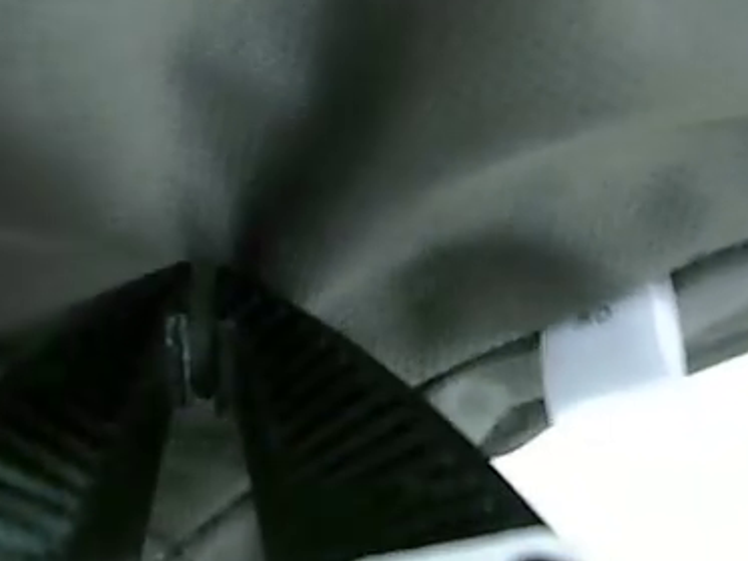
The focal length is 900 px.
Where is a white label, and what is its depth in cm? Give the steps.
Pixel: (624, 345)
Edges: (543, 373), (677, 327)
Apparent size = √((677 − 543)² + (373 − 327)²) = 142 px
Physical size ≈ 1.9 cm
Distance = focal length × physical size ÷ apparent size = 900 × 1.9 ÷ 142 = 12.0 cm
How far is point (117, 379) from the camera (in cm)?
10.2
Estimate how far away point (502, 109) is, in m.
0.11
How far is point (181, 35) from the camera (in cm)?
11.0
